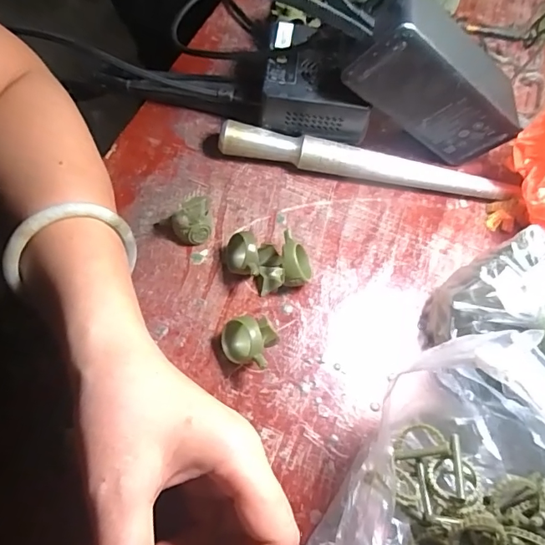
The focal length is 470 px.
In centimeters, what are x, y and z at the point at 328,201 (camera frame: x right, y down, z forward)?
(4.0, -5.1, 33.9)

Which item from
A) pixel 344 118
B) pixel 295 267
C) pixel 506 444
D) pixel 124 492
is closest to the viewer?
pixel 124 492

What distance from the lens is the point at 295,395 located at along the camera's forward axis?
27.8 cm

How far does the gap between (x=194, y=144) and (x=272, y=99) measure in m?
0.07

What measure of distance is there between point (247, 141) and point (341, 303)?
13.2 cm

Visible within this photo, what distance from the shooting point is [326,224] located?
1.084 feet

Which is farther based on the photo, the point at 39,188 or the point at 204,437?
the point at 39,188

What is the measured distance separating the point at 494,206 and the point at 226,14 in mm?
277

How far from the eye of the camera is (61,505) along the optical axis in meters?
0.24

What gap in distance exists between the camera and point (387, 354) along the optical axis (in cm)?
29.4

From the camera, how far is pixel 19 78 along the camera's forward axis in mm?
284

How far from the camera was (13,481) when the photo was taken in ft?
0.81

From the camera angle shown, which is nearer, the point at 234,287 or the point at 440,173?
the point at 234,287

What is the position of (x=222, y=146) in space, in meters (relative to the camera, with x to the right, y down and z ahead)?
(-0.036, -0.090, 0.335)

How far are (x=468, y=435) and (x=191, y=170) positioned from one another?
24.6 centimetres

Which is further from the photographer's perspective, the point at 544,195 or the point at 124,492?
the point at 544,195

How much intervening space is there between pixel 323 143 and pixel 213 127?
0.09 m

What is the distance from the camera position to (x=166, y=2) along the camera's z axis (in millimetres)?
632

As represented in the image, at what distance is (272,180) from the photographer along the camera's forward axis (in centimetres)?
34.3

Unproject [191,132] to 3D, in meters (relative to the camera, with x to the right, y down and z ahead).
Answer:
(-0.061, -0.106, 0.355)

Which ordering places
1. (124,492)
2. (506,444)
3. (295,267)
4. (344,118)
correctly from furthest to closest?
(344,118) → (295,267) → (506,444) → (124,492)

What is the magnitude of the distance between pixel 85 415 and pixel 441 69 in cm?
26.7

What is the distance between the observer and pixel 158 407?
7.68 inches
